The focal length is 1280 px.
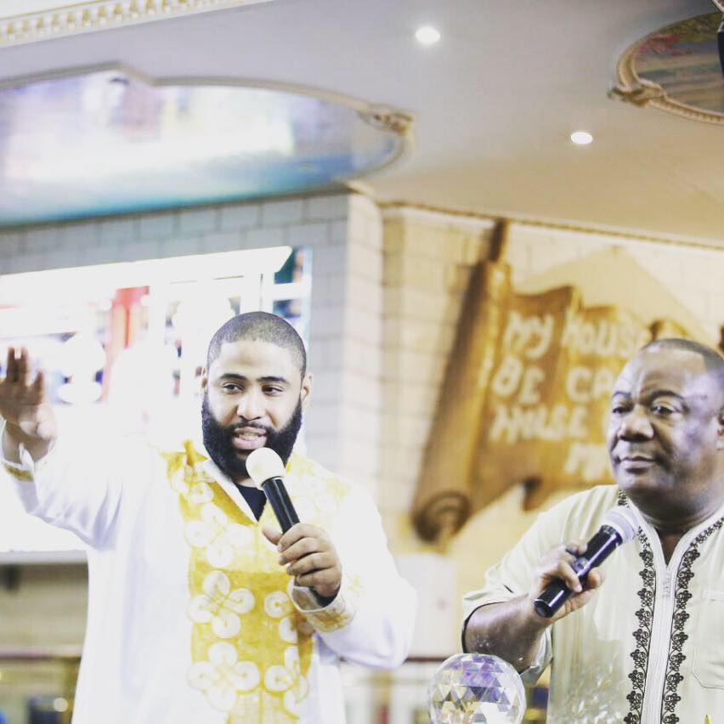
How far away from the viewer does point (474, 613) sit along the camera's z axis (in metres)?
2.22

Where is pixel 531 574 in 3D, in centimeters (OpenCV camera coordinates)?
(31, 38, 232)

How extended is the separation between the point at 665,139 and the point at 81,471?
191 inches

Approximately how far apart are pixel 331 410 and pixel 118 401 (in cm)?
133

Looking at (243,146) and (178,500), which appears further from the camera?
(243,146)

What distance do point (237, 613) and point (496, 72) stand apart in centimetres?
409

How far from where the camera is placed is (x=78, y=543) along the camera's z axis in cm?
760

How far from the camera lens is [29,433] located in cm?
213

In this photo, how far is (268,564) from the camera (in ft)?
7.59

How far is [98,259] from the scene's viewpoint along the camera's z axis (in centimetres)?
805

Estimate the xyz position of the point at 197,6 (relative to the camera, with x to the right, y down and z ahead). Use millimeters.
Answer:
(-682, -1476, 5320)

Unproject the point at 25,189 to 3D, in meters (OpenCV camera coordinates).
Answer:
(-2.03, -1.04, 7.71)

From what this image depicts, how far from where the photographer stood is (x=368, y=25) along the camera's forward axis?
5418mm

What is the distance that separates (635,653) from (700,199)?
5.47 m

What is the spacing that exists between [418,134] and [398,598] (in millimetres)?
4596

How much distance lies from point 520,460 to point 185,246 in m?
2.41

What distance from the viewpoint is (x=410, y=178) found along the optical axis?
724cm

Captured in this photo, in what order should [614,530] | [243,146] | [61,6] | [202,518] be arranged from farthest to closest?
[243,146] > [61,6] > [202,518] > [614,530]

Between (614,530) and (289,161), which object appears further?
(289,161)

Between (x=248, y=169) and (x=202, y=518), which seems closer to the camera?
(x=202, y=518)

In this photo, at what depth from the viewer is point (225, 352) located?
2.34 m

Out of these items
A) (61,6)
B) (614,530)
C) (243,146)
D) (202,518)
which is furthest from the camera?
(243,146)

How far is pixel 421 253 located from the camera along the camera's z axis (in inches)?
297
